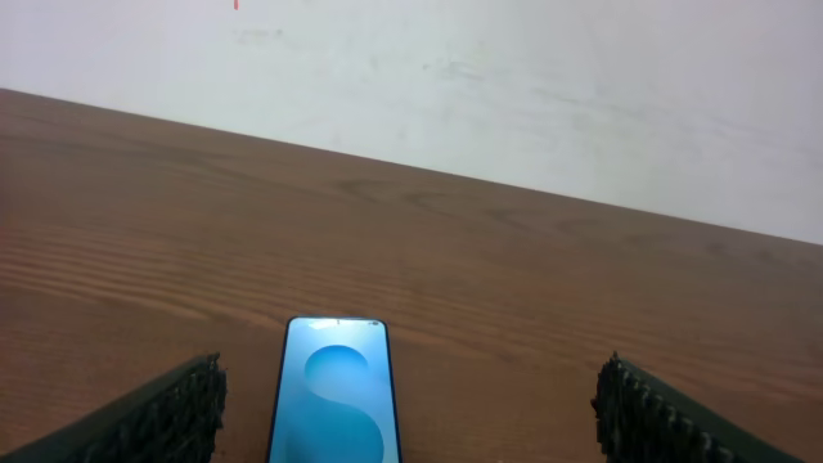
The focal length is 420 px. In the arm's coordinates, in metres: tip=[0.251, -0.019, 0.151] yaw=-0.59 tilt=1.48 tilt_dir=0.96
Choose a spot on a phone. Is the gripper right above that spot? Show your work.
Phone: pixel (336, 410)
Going straight down, the gripper lands: below the image
Gap right in the image ≈ -0.015 m
Gap up in the image ≈ 0.098 m
Image right, in the arm's axes = (cos(yaw), sin(yaw)) = (cos(-0.59), sin(-0.59)) = (0.831, -0.556)
Image up, in the arm's axes = (-sin(yaw), cos(yaw)) = (0.556, 0.831)
Move = gap right × image right + gap up × image up = -0.015 × (0.831, -0.556) + 0.098 × (0.556, 0.831) = (0.042, 0.090) m
Goal = tip + move = (0.251, -0.019) + (0.042, 0.090) = (0.293, 0.071) m
Length of the move = √(0.042² + 0.090²) = 0.099 m
Lined up (within 0.02 m)? 0.099 ≥ 0.02, so no
